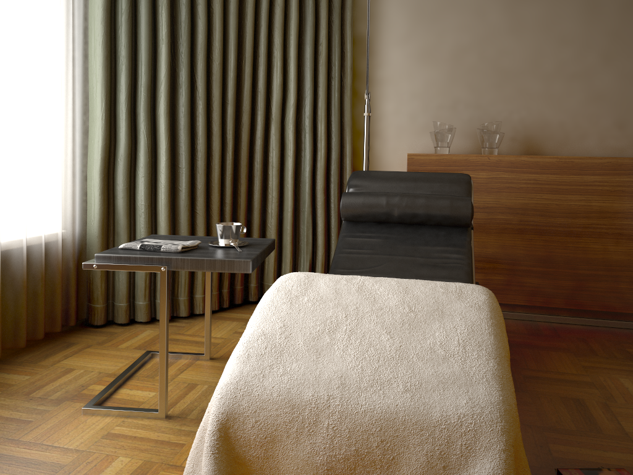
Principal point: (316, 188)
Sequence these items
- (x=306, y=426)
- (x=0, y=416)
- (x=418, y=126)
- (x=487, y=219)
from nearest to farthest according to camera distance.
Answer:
(x=306, y=426)
(x=0, y=416)
(x=487, y=219)
(x=418, y=126)

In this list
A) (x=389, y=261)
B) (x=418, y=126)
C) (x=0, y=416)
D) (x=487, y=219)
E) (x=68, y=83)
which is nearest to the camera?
(x=0, y=416)

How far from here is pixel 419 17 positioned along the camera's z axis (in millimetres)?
3463

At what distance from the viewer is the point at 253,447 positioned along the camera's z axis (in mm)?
1082

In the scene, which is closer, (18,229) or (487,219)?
(18,229)

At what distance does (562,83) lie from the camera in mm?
3289

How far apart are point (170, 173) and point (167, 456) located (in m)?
1.52

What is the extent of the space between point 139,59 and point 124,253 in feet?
4.10

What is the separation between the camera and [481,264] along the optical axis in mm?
3012

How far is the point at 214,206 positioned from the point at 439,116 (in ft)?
5.02

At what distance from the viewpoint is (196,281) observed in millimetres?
2880

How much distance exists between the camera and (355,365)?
1161 mm

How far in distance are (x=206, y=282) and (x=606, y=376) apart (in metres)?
1.66

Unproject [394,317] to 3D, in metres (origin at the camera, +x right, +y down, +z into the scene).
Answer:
(0.18, 0.31, 1.30)

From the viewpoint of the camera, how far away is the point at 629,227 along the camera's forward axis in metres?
2.84

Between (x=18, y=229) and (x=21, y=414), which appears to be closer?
(x=21, y=414)

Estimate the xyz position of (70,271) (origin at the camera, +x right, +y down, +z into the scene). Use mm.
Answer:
(-1149, 390, 2552)

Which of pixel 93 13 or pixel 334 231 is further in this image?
pixel 334 231

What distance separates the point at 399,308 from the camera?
1.33 metres

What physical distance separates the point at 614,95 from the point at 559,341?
1539mm

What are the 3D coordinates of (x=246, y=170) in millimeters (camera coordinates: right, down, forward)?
(-391, -101, 3068)

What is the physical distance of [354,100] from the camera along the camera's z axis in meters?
3.58

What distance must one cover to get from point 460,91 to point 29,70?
2398mm
